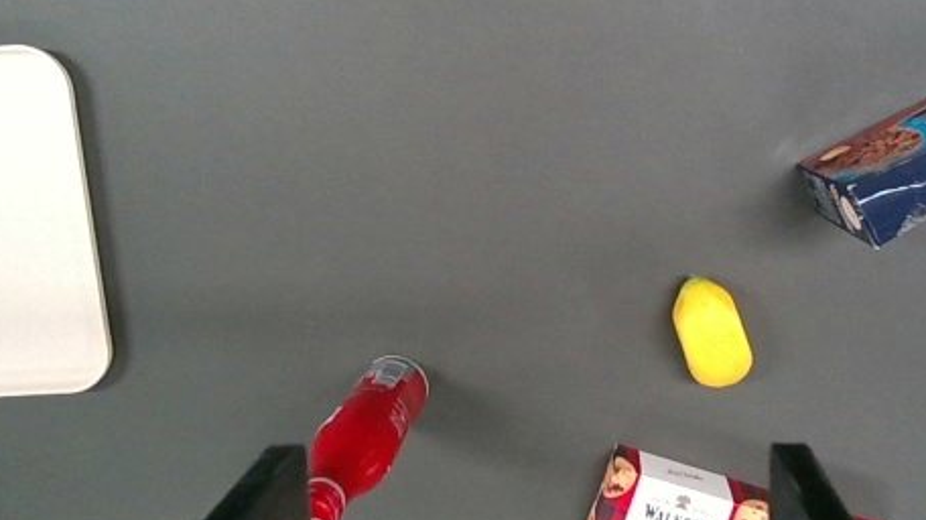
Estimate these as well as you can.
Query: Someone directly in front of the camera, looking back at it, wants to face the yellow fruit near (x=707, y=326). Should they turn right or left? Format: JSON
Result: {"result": "left"}
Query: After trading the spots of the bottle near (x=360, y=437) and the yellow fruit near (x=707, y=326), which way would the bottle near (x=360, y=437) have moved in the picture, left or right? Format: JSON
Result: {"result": "right"}
